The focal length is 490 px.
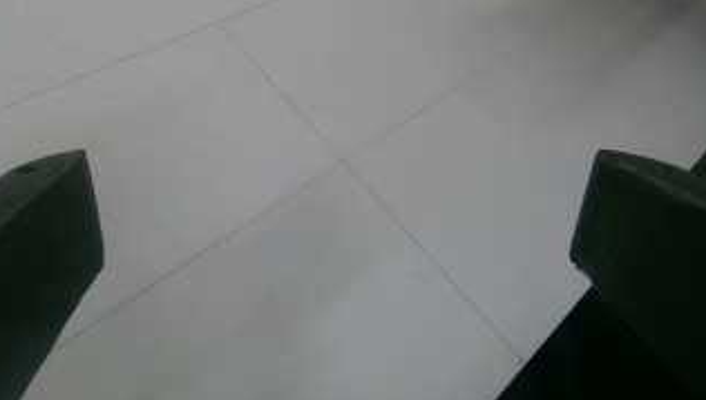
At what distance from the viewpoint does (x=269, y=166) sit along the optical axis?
0.200 meters

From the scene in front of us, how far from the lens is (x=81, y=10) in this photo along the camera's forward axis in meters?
0.209

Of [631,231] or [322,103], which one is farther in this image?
[322,103]

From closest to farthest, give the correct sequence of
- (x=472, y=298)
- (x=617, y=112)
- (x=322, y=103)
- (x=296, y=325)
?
1. (x=296, y=325)
2. (x=472, y=298)
3. (x=322, y=103)
4. (x=617, y=112)

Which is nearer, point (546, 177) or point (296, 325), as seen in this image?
point (296, 325)

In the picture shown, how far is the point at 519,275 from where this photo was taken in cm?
21.2

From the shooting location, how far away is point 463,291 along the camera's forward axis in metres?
0.200

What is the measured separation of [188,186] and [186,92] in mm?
46

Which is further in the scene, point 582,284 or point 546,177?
point 546,177

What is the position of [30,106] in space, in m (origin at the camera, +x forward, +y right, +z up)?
(0.180, -0.127, 0.037)

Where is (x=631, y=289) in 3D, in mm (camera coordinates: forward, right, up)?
(79, 43, -14)

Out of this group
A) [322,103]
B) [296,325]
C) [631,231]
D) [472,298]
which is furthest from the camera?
[322,103]

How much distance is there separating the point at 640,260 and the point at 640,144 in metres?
0.229

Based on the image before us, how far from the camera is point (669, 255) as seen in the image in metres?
0.072

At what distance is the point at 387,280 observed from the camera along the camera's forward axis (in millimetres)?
192

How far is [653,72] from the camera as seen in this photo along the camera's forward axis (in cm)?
31.0

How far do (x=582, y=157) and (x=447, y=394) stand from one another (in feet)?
0.479

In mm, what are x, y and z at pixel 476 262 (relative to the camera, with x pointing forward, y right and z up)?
(208, 51, -26)

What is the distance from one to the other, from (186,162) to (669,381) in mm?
216

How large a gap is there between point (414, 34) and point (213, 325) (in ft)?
0.605

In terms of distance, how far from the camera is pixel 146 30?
8.42 inches

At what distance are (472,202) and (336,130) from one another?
0.069 m

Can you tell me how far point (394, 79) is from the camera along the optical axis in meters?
0.244
